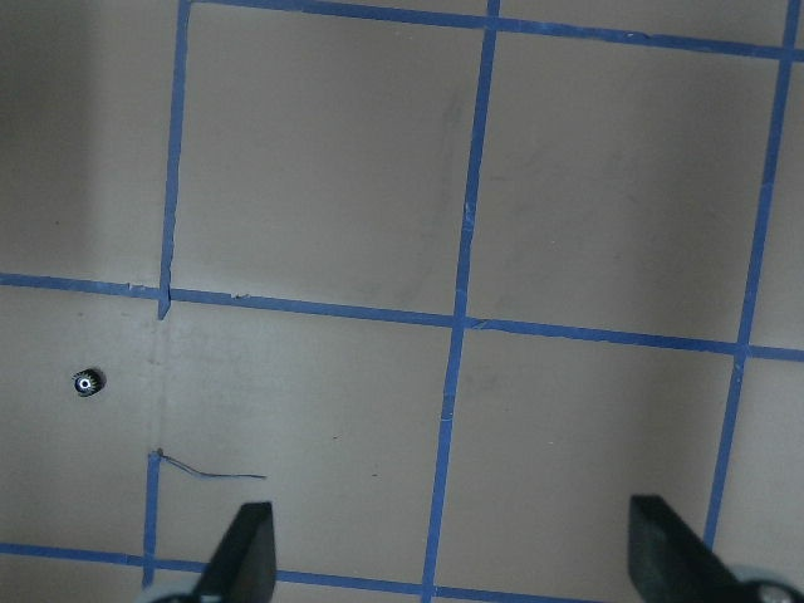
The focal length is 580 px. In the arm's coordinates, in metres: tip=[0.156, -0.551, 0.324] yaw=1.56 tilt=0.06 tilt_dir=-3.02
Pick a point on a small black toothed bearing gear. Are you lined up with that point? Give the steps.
Small black toothed bearing gear: at (88, 382)
Spot straight below the gripper: (423, 351)
Error right in the picture ≈ -0.282 m
Error up in the picture ≈ -0.020 m
Picture right, in the arm's axes = (cos(yaw), sin(yaw)) = (cos(1.56), sin(1.56)) = (0.011, 1.000)
Picture up, in the arm's axes = (-sin(yaw), cos(yaw)) = (-1.000, 0.011)
Move = error right × picture right + error up × picture up = -0.282 × (0.011, 1.000) + (-0.020) × (-1.000, 0.011) = (0.017, -0.282) m
New position = tip + move = (0.156, -0.551) + (0.017, -0.282) = (0.173, -0.833) m
Length of the move = √(0.017² + (-0.282)²) = 0.283 m
Lined up (within 0.02 m)? 0.283 ≥ 0.02, so no
